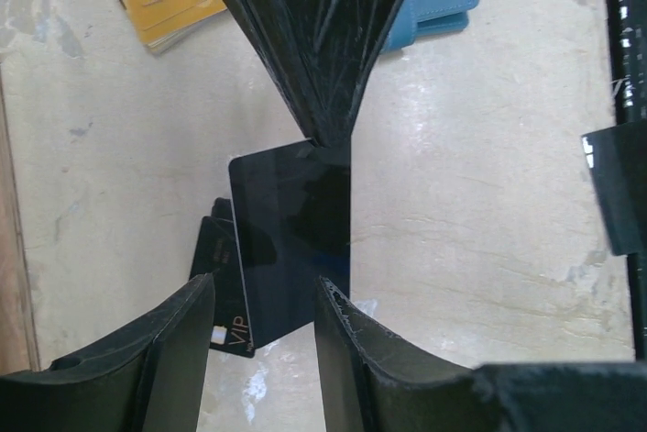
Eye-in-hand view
Operator: Please say if the thin credit card at pixel (215, 259) is on the left or right of the tool. Use a full sentence.
Robot: The thin credit card at pixel (215, 259) is positioned to the gripper's left.
Operator: Along the gripper's forward direction, how far do the fingertips have left to the thin credit card at pixel (215, 259)? A rough figure will do. Use a full sentence.
Robot: The along-axis distance from the fingertips to the thin credit card at pixel (215, 259) works out to 7 cm.
